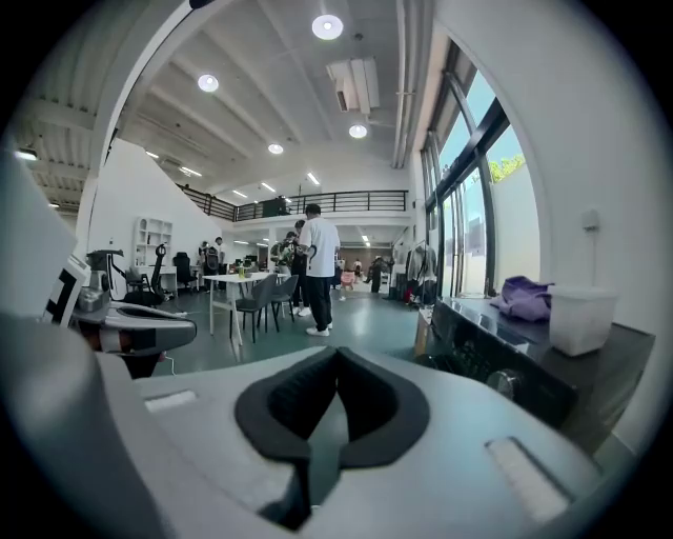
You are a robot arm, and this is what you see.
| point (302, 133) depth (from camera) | 4.89 metres |
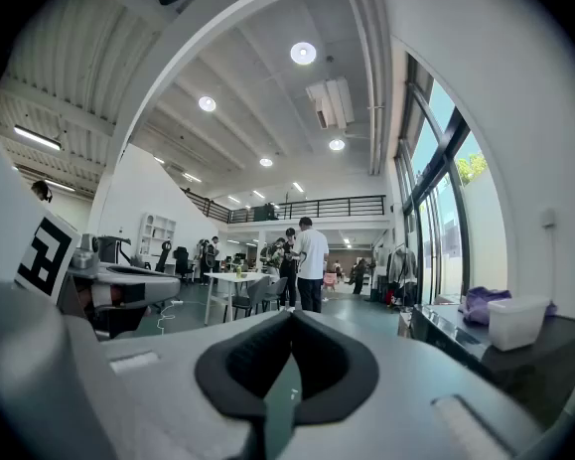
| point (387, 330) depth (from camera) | 1.85 metres |
